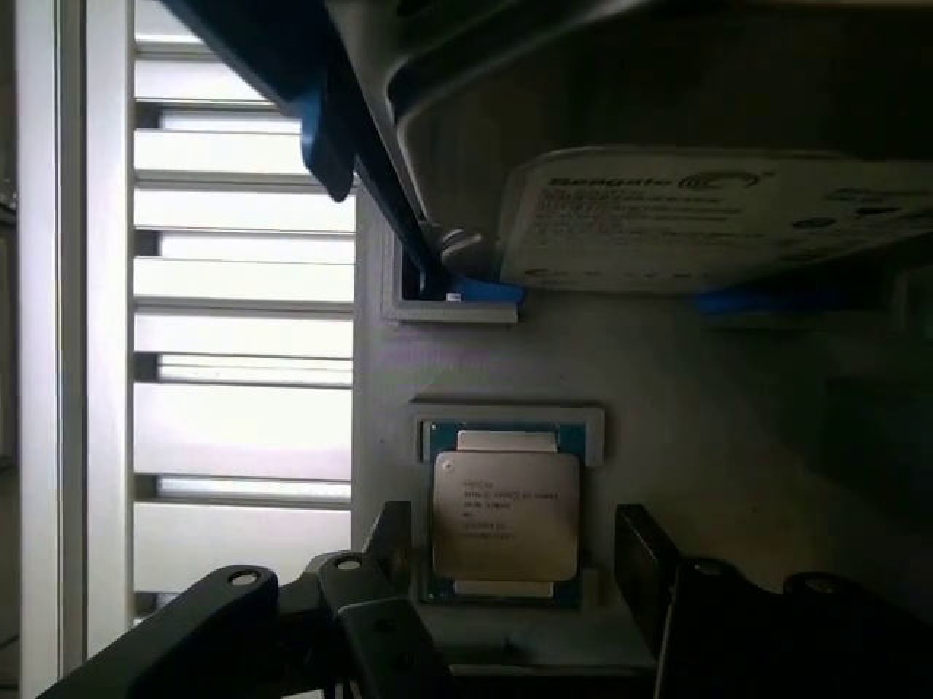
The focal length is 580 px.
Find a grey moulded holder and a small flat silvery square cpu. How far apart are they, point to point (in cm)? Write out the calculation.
Grey moulded holder: pixel (591, 436), depth ≈ 16.6 cm
Small flat silvery square cpu: pixel (506, 513), depth ≈ 16.4 cm
Gap across the image ≈ 3.3 cm
Depth gap = 16.6 - 16.4 = 0.2 cm
Total distance = √(gap across the image² + depth gap²) = √(3.3² + 0.2²) = 3.3 cm
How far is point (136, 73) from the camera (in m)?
0.18
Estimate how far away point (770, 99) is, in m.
0.04
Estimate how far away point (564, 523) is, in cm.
16.4
